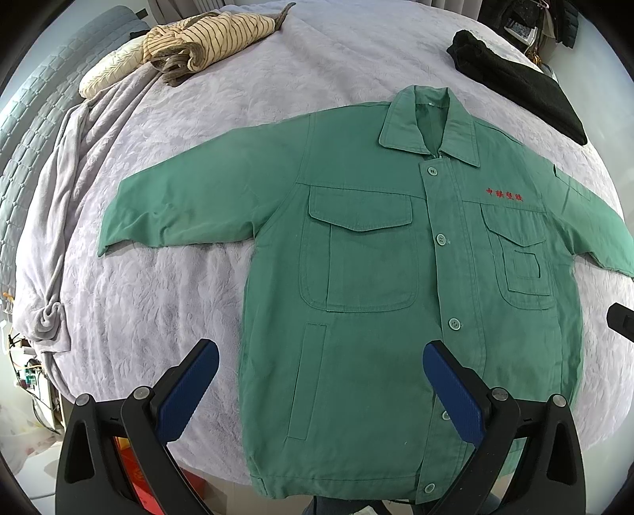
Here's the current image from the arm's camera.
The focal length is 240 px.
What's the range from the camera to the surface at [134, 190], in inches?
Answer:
Its depth is about 14.8 inches.
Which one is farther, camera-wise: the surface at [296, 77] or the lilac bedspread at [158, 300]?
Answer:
My answer is the surface at [296, 77].
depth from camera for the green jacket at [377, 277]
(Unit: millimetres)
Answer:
Looks like 283 millimetres.
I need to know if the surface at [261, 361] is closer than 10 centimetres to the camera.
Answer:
No.
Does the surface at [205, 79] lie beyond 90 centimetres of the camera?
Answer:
No.
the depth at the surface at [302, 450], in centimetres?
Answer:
23.7 centimetres.
